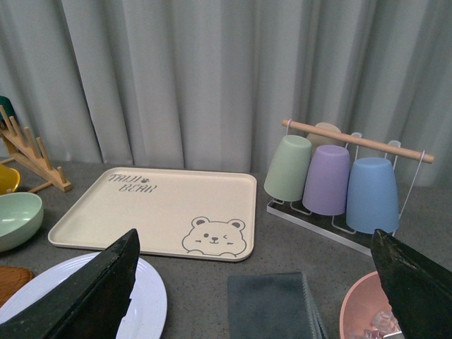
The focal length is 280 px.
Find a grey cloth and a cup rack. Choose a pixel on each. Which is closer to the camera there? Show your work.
Grey cloth: pixel (269, 305), depth ~ 38.4 cm
Cup rack: pixel (335, 229), depth ~ 51.7 cm
Depths: 38.4 < 51.7
Answer: grey cloth
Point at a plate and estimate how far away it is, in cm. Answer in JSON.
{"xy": [143, 321], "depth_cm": 35.7}
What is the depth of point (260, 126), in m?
0.681
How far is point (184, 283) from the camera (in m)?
0.429
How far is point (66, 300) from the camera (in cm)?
6.6
